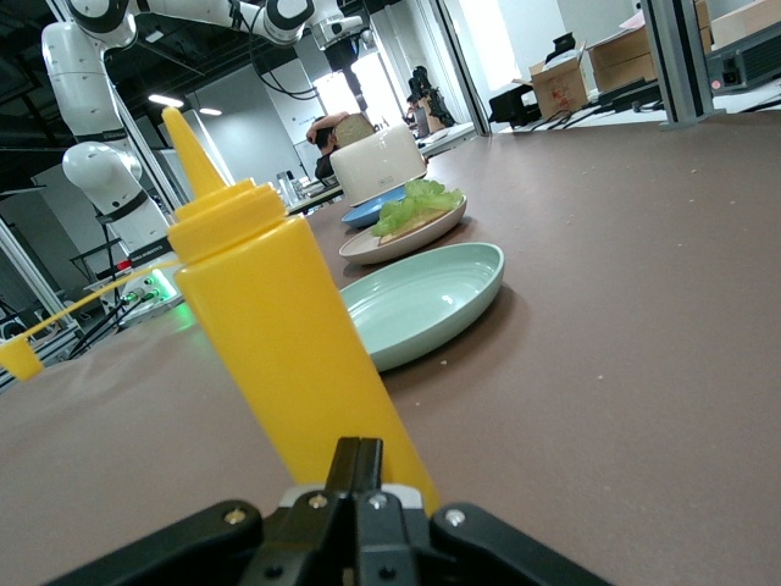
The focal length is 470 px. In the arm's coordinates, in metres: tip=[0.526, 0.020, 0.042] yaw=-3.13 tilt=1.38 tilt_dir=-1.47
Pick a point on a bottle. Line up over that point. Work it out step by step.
Bottle: at (275, 322)
Going straight down, the gripper lands at: (362, 467)
Gap right in the picture: about 0.009 m, ignoring height (the point only appears left of the landing spot because of the viewpoint)
Gap up in the picture: about -0.023 m, ignoring height (the point only appears above the landing spot because of the viewpoint)
Picture right, in the arm's axes = (cos(yaw), sin(yaw)) = (cos(-3.13), sin(-3.13)) = (-1.000, -0.012)
Picture up, in the arm's axes = (-sin(yaw), cos(yaw)) = (0.012, -1.000)
Move = gap right * picture right + gap up * picture up = 0.009 * (-1.000, -0.012) + (-0.023) * (0.012, -1.000) = (-0.009, 0.023) m
New position = tip + move = (0.526, 0.020) + (-0.009, 0.023) = (0.517, 0.043) m
Length of the move = sqrt((-0.009)^2 + 0.023^2) = 0.025 m
Lined up before moving (within 0.02 m)? 0.025 >= 0.02, so no
